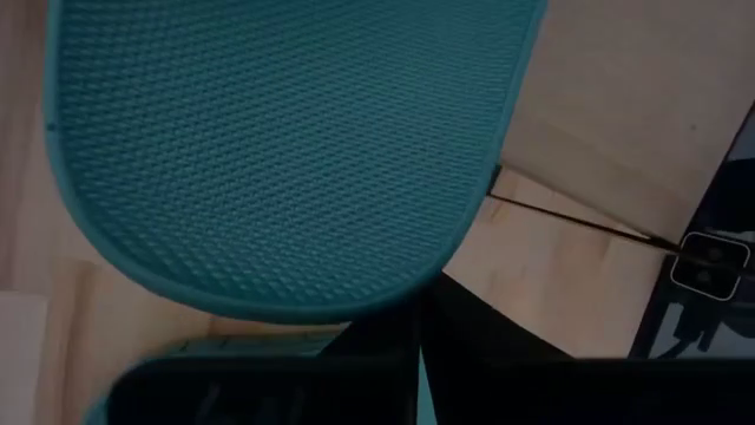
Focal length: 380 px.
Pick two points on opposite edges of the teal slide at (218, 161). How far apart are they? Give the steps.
Real size ~ 9.9 cm
Endpoints: (51, 161), (497, 161)
Size in pixels = 497 - 51 = 446 px
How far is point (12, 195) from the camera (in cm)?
21.2
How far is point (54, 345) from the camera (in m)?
0.233
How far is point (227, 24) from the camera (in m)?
0.085
